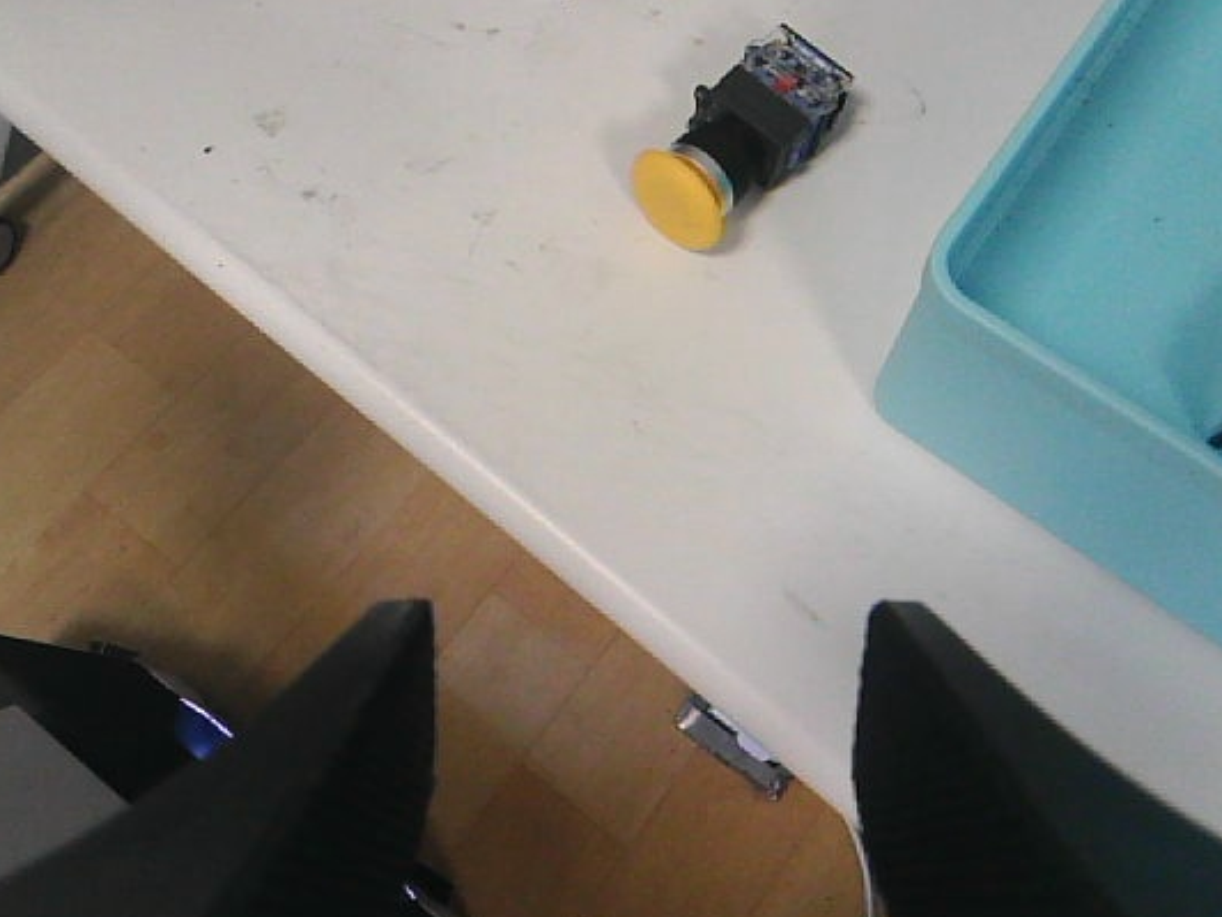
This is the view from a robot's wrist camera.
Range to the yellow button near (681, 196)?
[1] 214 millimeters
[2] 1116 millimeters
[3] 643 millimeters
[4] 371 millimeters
[4]
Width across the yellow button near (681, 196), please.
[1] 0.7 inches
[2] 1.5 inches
[2]
